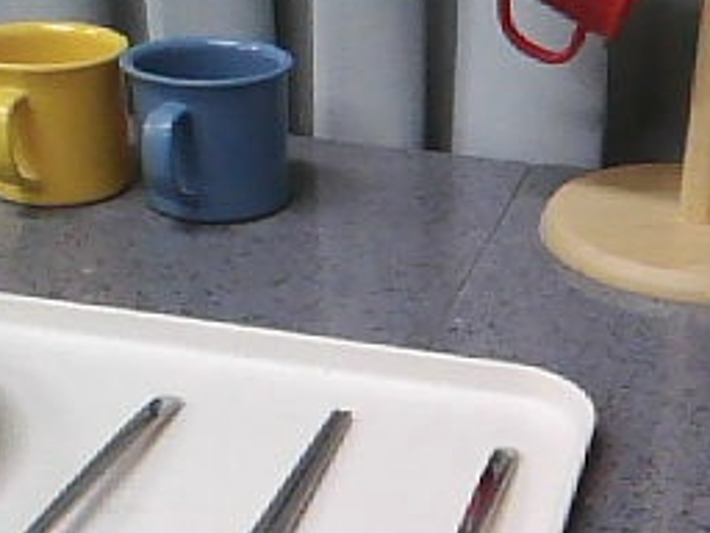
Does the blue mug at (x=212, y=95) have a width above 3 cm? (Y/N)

Y

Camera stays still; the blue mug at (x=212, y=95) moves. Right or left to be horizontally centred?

Right

